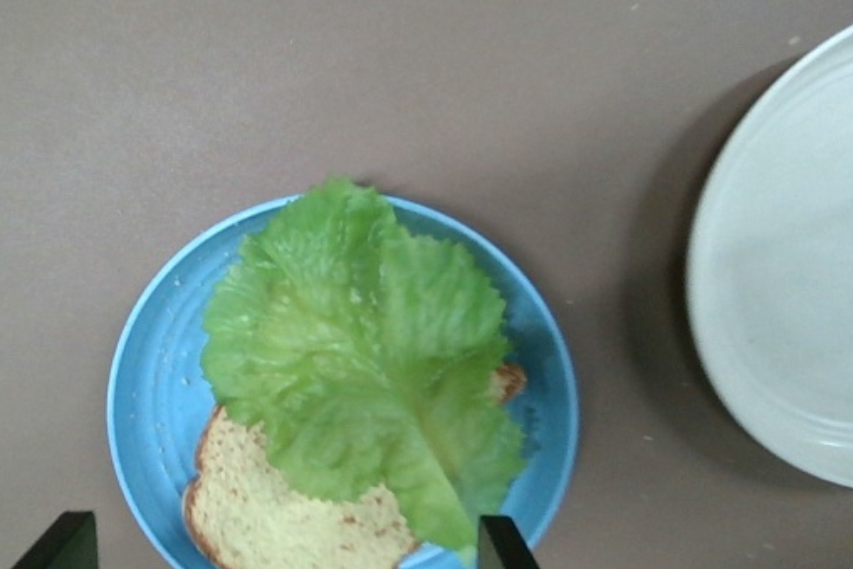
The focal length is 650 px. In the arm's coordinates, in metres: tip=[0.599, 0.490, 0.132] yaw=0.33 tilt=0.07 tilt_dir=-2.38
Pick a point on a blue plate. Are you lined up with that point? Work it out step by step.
Blue plate: pixel (151, 443)
Spot straight below the gripper: (321, 412)
Gap right in the image ≈ -0.079 m
Gap up in the image ≈ -0.025 m
Image right, in the arm's axes = (cos(yaw), sin(yaw)) = (cos(0.33), sin(0.33)) = (0.946, 0.324)
Image up, in the arm's axes = (-sin(yaw), cos(yaw)) = (-0.324, 0.946)
Move = gap right · image right + gap up · image up = -0.079 · (0.946, 0.324) + (-0.025) · (-0.324, 0.946) = (-0.067, -0.049) m
New position = tip + move = (0.599, 0.490) + (-0.067, -0.049) = (0.532, 0.441) m
Length of the move = √((-0.067)² + (-0.049)²) = 0.083 m
Lined up (within 0.02 m)? 0.083 ≥ 0.02, so no
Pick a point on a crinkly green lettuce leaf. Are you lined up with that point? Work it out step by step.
Crinkly green lettuce leaf: pixel (358, 360)
Spot straight below the gripper: (321, 412)
Gap right in the image ≈ 0.015 m
Gap up in the image ≈ 0.021 m
Image right, in the arm's axes = (cos(yaw), sin(yaw)) = (cos(0.33), sin(0.33)) = (0.946, 0.324)
Image up, in the arm's axes = (-sin(yaw), cos(yaw)) = (-0.324, 0.946)
Move = gap right · image right + gap up · image up = 0.015 · (0.946, 0.324) + 0.021 · (-0.324, 0.946) = (0.007, 0.025) m
New position = tip + move = (0.599, 0.490) + (0.007, 0.025) = (0.606, 0.515) m
Length of the move = √(0.007² + 0.025²) = 0.026 m
Lined up (within 0.02 m)? 0.026 ≥ 0.02, so no
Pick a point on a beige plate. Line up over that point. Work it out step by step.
Beige plate: pixel (805, 276)
Spot straight below the gripper: (321, 412)
Gap right in the image ≈ 0.204 m
Gap up in the image ≈ 0.047 m
Image right, in the arm's axes = (cos(yaw), sin(yaw)) = (cos(0.33), sin(0.33)) = (0.946, 0.324)
Image up, in the arm's axes = (-sin(yaw), cos(yaw)) = (-0.324, 0.946)
Move = gap right · image right + gap up · image up = 0.204 · (0.946, 0.324) + 0.047 · (-0.324, 0.946) = (0.178, 0.111) m
New position = tip + move = (0.599, 0.490) + (0.178, 0.111) = (0.777, 0.601) m
Length of the move = √(0.178² + 0.111²) = 0.210 m
Lined up already (within 0.02 m)? 0.210 ≥ 0.02, so no
